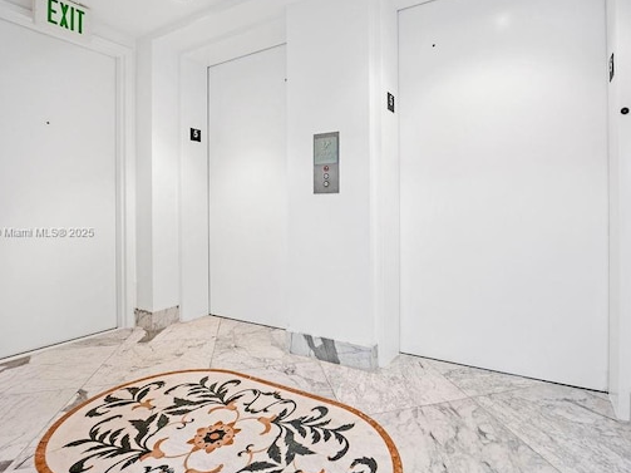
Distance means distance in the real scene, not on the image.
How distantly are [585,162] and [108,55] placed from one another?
356 cm

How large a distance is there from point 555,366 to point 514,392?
1.01ft

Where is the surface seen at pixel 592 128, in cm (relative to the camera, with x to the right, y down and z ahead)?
(149, -58, 192)

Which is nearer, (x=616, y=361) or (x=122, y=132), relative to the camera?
(x=616, y=361)

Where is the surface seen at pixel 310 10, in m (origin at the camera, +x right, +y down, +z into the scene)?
(-0.03, -1.50, 2.45)

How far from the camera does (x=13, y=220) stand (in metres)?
2.65

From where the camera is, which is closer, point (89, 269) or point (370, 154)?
point (370, 154)

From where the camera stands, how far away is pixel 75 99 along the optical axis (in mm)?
2938

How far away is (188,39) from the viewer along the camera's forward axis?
3.13 meters

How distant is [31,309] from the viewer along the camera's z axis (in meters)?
2.77

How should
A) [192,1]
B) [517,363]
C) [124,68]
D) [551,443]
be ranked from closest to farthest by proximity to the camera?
1. [551,443]
2. [517,363]
3. [192,1]
4. [124,68]

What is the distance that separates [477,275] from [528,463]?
1.09 metres

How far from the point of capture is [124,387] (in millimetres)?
2160

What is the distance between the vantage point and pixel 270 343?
9.27 feet

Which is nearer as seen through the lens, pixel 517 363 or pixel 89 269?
pixel 517 363

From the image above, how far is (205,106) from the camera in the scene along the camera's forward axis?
3.52m

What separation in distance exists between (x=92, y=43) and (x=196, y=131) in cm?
98

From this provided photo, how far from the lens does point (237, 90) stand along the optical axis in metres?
3.32

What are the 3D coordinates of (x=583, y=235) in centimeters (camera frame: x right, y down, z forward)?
(146, -1, 196)

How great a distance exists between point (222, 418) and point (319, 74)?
2073mm

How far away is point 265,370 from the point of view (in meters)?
2.35

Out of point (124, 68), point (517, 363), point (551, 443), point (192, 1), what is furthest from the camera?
point (124, 68)

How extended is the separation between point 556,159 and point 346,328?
157 centimetres
